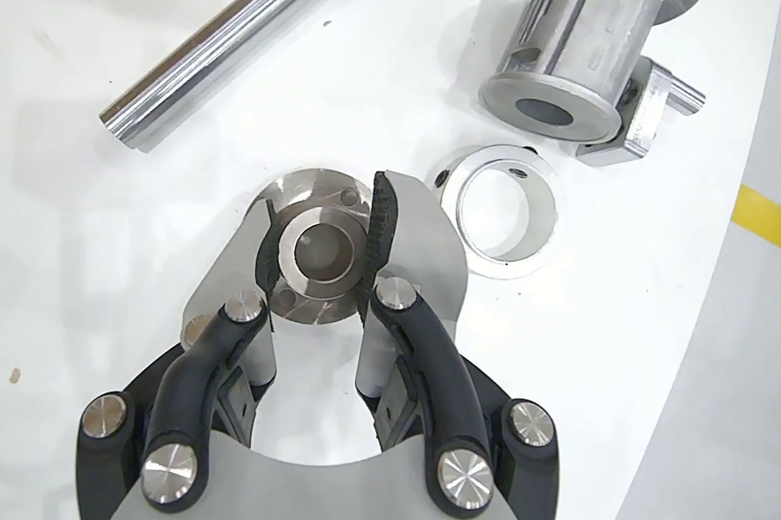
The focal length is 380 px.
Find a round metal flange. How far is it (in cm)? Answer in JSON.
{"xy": [541, 188], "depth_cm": 14.7}
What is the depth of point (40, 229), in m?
0.14
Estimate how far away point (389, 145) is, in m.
0.15
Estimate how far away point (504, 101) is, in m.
0.13
